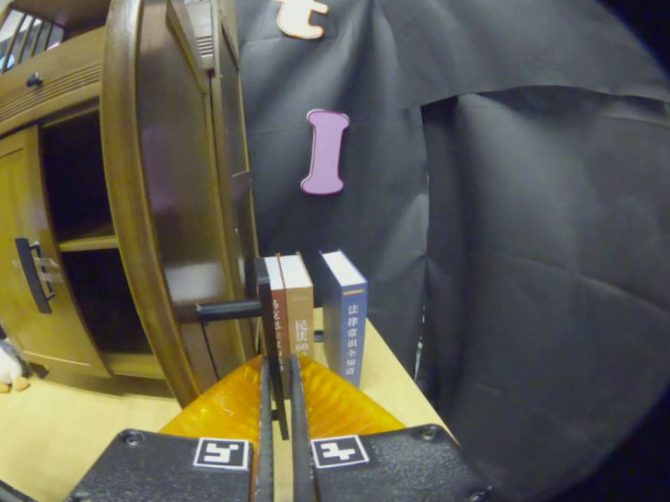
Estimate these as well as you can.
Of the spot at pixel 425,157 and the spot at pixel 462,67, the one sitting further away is the spot at pixel 425,157.
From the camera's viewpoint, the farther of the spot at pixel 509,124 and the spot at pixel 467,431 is the spot at pixel 467,431.
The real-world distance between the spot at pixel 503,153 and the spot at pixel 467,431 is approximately 34.6 inches.
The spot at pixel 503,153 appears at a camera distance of 21.1 inches.
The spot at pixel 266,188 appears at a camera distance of 30.8 inches.
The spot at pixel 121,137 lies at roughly 3.0 inches from the camera.
